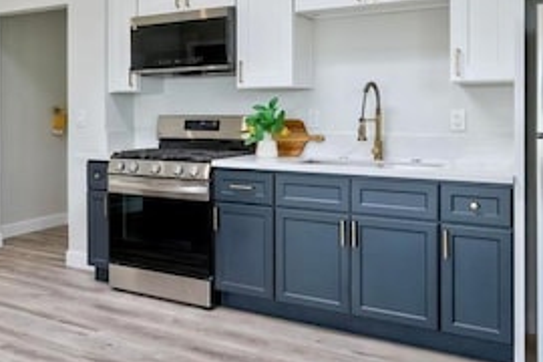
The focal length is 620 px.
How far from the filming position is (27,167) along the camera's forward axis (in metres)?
5.73

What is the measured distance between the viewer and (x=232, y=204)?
373 centimetres

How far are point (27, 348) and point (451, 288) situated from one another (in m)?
2.08

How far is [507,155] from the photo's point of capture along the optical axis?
370 centimetres

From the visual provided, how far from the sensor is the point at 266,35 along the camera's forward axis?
12.7 feet

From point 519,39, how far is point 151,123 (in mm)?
2550

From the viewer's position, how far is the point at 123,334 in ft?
10.9

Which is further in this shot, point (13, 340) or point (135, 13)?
point (135, 13)

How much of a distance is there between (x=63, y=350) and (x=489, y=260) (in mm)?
2069

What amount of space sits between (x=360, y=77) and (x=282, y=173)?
2.85 feet

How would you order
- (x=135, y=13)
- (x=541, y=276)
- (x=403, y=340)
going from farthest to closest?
(x=135, y=13) > (x=403, y=340) > (x=541, y=276)

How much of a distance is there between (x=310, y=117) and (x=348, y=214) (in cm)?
91

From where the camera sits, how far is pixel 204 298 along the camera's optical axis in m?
3.82

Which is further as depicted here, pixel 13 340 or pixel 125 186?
pixel 125 186

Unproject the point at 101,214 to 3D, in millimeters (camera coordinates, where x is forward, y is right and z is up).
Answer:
(4291, -1201, -235)

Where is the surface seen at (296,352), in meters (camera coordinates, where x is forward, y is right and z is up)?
(3.25, 0.09, -0.83)

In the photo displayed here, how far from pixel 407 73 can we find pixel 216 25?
1180 millimetres

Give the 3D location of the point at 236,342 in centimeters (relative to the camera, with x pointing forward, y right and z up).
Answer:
(333, -20, -82)

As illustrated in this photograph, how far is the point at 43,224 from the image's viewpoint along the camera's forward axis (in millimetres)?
6019

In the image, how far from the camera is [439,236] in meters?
3.27

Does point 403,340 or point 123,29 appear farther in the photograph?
point 123,29

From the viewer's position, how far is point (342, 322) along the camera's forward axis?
358 centimetres

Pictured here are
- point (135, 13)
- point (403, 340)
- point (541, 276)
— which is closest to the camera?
point (541, 276)
